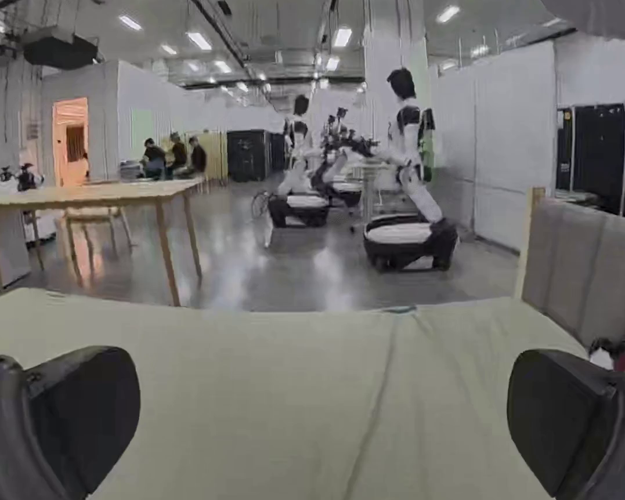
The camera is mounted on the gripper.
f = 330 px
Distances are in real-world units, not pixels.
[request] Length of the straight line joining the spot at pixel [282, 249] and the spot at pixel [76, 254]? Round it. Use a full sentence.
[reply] The distance from the spot at pixel [282, 249] to the spot at pixel [76, 254] is 224 cm.
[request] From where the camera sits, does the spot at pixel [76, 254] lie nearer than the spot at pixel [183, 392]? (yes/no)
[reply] No.
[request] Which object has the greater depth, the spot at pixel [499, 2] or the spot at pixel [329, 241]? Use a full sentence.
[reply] Given the spot at pixel [499, 2] and the spot at pixel [329, 241], the farther one from the lens is the spot at pixel [499, 2].
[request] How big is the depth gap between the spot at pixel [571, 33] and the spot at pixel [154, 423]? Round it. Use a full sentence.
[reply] Seen from the camera, the spot at pixel [571, 33] lies further off than the spot at pixel [154, 423] by about 402 cm.
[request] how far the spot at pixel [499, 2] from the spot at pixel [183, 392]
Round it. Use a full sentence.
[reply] The spot at pixel [499, 2] and the spot at pixel [183, 392] are 934 cm apart.
